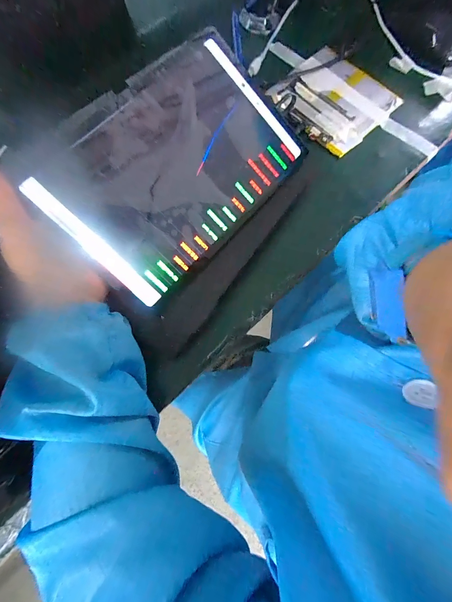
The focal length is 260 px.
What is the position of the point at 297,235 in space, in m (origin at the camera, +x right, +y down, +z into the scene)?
(0.074, -0.068, 0.274)

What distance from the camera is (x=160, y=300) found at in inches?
9.32

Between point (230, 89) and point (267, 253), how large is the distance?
16.4 centimetres

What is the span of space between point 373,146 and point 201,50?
216mm

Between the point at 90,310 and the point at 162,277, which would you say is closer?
the point at 90,310

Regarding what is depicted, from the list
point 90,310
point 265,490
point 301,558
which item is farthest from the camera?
point 90,310

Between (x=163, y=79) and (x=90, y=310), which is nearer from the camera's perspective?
(x=90, y=310)

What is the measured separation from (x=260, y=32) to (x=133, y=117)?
0.283m

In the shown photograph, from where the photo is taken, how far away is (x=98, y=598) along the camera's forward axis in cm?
14.3

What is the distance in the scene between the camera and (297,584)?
0.404ft

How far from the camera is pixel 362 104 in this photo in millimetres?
325

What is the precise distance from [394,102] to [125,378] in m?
0.437

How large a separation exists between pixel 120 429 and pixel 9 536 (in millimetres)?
139

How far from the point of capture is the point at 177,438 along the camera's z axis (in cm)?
92.0

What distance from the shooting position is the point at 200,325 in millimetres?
249

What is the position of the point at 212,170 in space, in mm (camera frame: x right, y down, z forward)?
(-13, -124, 251)

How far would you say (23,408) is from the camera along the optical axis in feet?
0.550

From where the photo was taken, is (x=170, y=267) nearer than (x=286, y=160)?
Yes

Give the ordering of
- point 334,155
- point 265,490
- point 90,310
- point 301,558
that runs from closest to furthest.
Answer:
point 301,558
point 265,490
point 90,310
point 334,155

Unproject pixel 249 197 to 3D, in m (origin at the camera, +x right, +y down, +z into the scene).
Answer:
(0.023, -0.102, 0.262)

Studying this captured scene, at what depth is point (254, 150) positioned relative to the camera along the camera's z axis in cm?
26.4

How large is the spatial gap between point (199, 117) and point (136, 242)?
0.136 meters

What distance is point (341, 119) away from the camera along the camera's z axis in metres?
0.318
